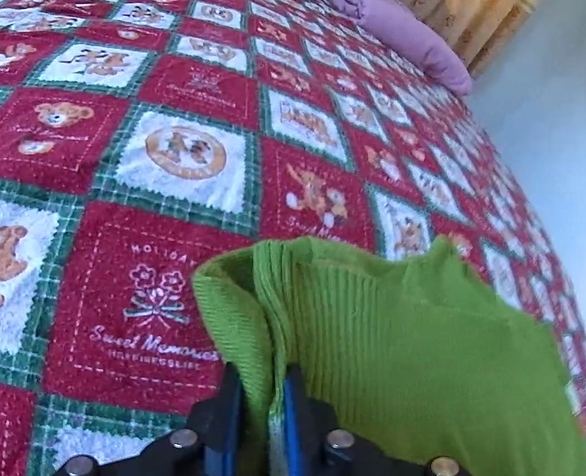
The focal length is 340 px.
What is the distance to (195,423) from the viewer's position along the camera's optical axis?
0.245 ft

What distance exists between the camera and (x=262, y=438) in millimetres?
93

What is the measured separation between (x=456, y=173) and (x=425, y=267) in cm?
31.0

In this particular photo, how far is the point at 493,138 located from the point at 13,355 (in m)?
2.398

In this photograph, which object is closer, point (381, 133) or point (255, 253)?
point (255, 253)

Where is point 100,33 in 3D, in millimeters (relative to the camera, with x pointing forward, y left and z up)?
(243, 171, 201)

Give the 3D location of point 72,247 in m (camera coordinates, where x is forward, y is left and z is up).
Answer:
(0.129, 0.096, -0.001)

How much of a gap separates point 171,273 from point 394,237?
17.3 centimetres

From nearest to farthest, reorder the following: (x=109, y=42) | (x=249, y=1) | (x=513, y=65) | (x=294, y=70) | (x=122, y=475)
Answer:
1. (x=122, y=475)
2. (x=109, y=42)
3. (x=294, y=70)
4. (x=249, y=1)
5. (x=513, y=65)

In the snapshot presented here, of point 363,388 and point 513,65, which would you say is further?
point 513,65

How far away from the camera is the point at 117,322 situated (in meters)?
0.122

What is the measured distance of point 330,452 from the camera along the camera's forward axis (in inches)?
2.59

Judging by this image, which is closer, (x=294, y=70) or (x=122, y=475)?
(x=122, y=475)

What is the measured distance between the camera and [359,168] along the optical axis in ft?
0.945

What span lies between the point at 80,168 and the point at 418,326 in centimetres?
20.2

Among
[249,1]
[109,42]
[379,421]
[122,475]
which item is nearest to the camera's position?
[122,475]

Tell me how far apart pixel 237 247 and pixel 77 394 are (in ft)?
0.337

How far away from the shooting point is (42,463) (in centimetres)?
7.5

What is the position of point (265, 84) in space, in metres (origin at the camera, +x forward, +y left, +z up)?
(0.300, 0.023, 0.146)

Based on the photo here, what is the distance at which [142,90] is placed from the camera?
0.211m

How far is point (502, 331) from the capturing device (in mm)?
219

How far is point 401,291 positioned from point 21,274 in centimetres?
20.1

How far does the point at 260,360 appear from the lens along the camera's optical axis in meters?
0.107
